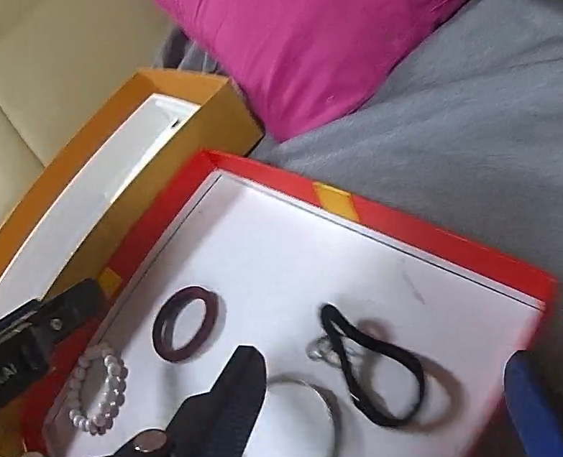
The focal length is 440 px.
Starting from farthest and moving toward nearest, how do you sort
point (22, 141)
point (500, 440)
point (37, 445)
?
point (22, 141) → point (37, 445) → point (500, 440)

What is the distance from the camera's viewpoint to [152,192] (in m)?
0.314

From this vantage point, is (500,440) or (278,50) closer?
(500,440)

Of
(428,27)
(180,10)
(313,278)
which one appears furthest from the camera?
(180,10)

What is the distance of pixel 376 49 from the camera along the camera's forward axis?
1.052 feet

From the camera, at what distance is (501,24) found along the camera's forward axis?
0.294m

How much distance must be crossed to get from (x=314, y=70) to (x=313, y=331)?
7.86 inches

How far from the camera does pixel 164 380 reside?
0.818ft

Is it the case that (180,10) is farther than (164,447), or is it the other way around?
(180,10)

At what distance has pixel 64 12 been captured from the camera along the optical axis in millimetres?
466

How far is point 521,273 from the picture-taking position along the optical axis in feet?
0.503

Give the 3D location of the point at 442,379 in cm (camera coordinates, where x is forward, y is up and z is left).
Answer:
(16.9, -6.4, -6.5)

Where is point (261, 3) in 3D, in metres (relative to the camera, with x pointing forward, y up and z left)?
(0.325, 0.180, 0.024)

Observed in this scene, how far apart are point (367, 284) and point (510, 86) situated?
0.564ft

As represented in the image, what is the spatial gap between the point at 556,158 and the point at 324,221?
14.0 centimetres

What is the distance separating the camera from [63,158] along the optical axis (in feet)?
1.418

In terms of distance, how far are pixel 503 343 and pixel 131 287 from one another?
0.257 metres

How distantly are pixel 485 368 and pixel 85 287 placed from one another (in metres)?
0.186

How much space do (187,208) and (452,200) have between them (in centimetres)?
19.5

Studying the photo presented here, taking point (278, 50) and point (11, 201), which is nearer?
point (278, 50)

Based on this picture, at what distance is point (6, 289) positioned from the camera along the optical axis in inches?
14.93

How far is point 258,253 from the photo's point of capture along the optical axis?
26.9 cm

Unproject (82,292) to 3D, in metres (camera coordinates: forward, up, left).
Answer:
(0.197, -0.030, 0.097)
